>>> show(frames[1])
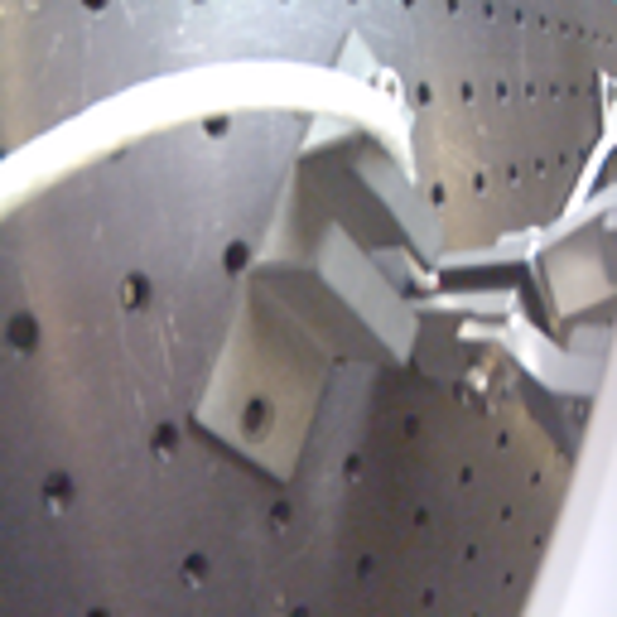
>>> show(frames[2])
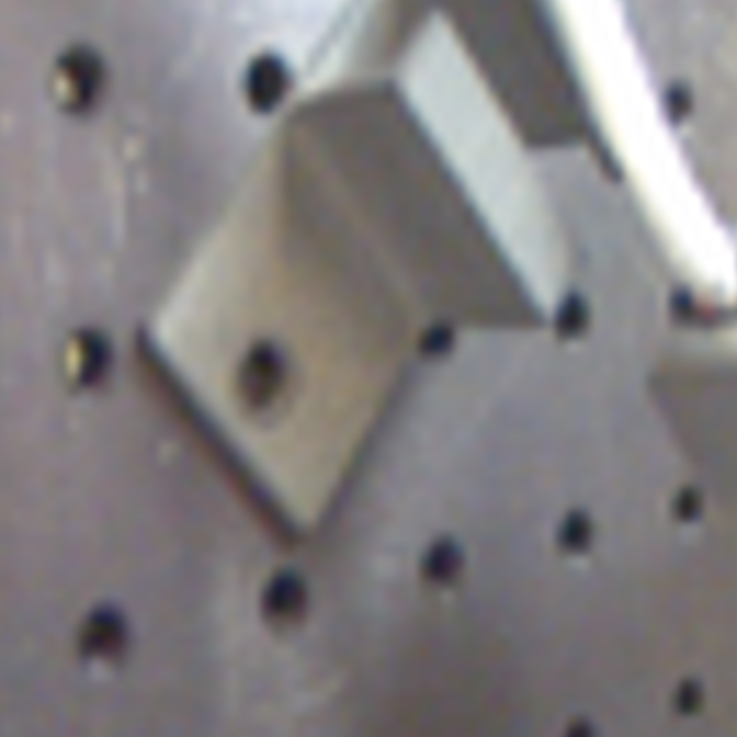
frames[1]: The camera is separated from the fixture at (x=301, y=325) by 13 cm.
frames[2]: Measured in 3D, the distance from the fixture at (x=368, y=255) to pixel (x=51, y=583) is 5 cm.
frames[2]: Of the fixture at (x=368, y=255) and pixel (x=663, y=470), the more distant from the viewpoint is pixel (x=663, y=470).
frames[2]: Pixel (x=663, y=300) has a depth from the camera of 19 cm.
